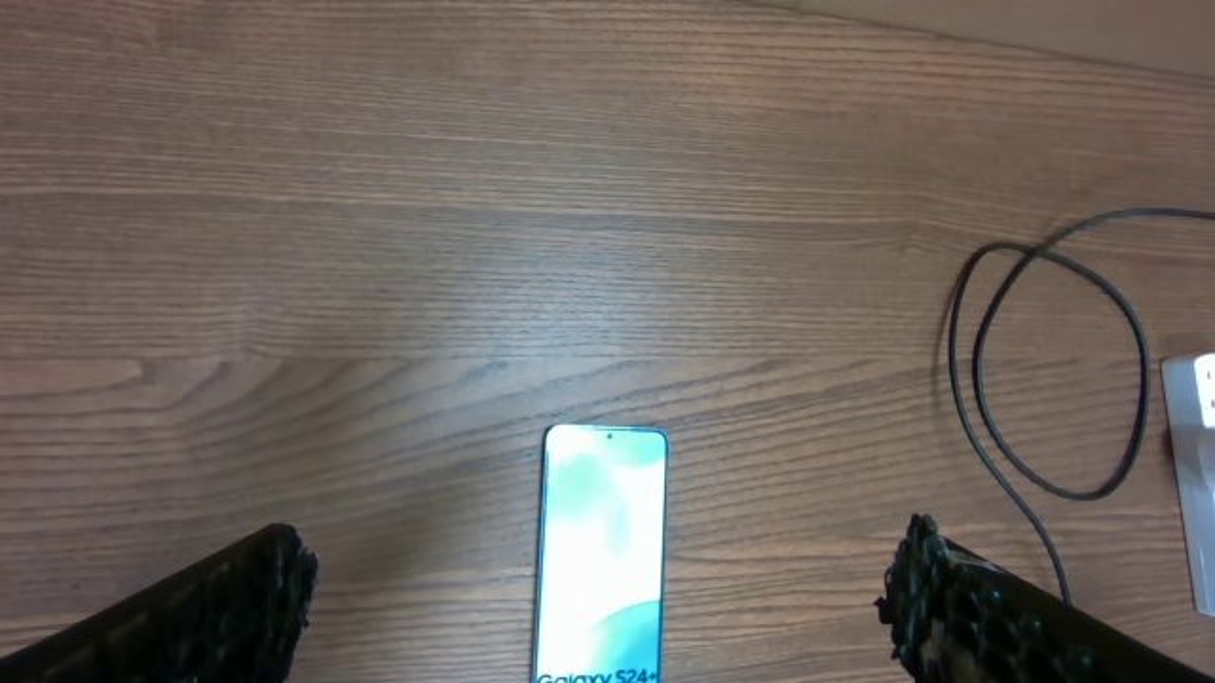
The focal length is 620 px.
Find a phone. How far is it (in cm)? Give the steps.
Location: (604, 461)
Edge pixels: (539, 553), (662, 557)
Apparent size = √((662 − 539)² + (557 − 553)²) = 123 px
Actual size ≈ 7.4 cm
Depth = focal length × actual size ÷ apparent size = 620 × 7.4 ÷ 123 = 37.3 cm
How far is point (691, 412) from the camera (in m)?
0.394
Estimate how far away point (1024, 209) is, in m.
0.486
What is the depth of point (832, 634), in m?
0.403
